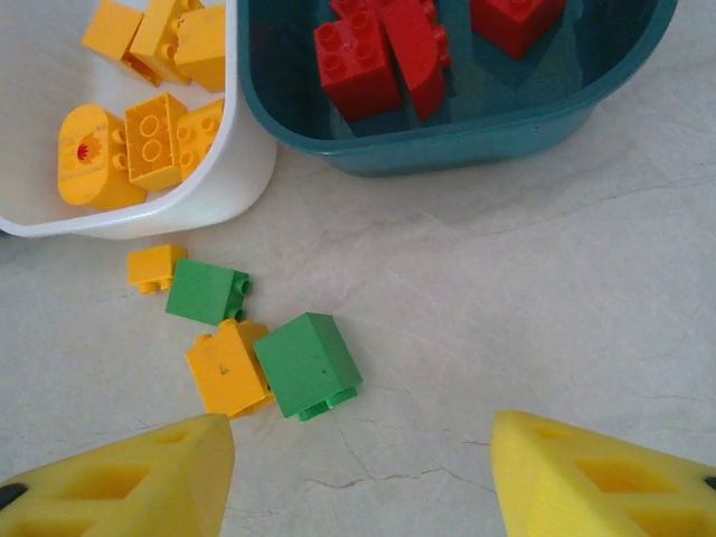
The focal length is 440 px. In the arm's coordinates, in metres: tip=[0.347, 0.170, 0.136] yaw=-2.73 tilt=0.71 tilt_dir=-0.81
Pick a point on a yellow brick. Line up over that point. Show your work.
Yellow brick: at (232, 385)
Going straight down, the gripper lands at: (432, 392)
Gap right in the picture ≈ -0.090 m
Gap up in the picture ≈ 0.004 m
Picture right, in the arm's axes = (cos(yaw), sin(yaw)) = (cos(-2.73), sin(-2.73)) = (-0.916, -0.400)
Picture up, in the arm's axes = (-sin(yaw), cos(yaw)) = (0.400, -0.916)
Move = gap right * picture right + gap up * picture up = -0.090 * (-0.916, -0.400) + 0.004 * (0.400, -0.916) = (0.084, 0.032) m
New position = tip + move = (0.347, 0.170) + (0.084, 0.032) = (0.431, 0.202) m
Length of the move = sqrt(0.084^2 + 0.032^2) = 0.090 m
Already lined up (within 0.02 m)? 0.090 >= 0.02, so no
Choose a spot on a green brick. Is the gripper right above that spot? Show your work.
Green brick: at (304, 357)
Going straight down, the gripper lands at: (432, 392)
Gap right in the picture ≈ -0.052 m
Gap up in the picture ≈ 0.017 m
Picture right, in the arm's axes = (cos(yaw), sin(yaw)) = (cos(-2.73), sin(-2.73)) = (-0.916, -0.400)
Picture up, in the arm's axes = (-sin(yaw), cos(yaw)) = (0.400, -0.916)
Move = gap right * picture right + gap up * picture up = -0.052 * (-0.916, -0.400) + 0.017 * (0.400, -0.916) = (0.054, 0.005) m
New position = tip + move = (0.347, 0.170) + (0.054, 0.005) = (0.401, 0.175) m
Length of the move = sqrt(0.054^2 + 0.005^2) = 0.054 m
Lined up (within 0.02 m)? 0.054 >= 0.02, so no
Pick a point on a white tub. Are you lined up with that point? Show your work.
White tub: at (50, 75)
Going straight down, the gripper lands at: (432, 392)
Gap right in the picture ≈ -0.227 m
Gap up in the picture ≈ 0.194 m
Picture right, in the arm's axes = (cos(yaw), sin(yaw)) = (cos(-2.73), sin(-2.73)) = (-0.916, -0.400)
Picture up, in the arm's axes = (-sin(yaw), cos(yaw)) = (0.400, -0.916)
Move = gap right * picture right + gap up * picture up = -0.227 * (-0.916, -0.400) + 0.194 * (0.400, -0.916) = (0.286, -0.087) m
New position = tip + move = (0.347, 0.170) + (0.286, -0.087) = (0.633, 0.083) m
Length of the move = sqrt(0.286^2 + (-0.087)^2) = 0.299 m
Lined up (within 0.02 m)? 0.299 >= 0.02, so no
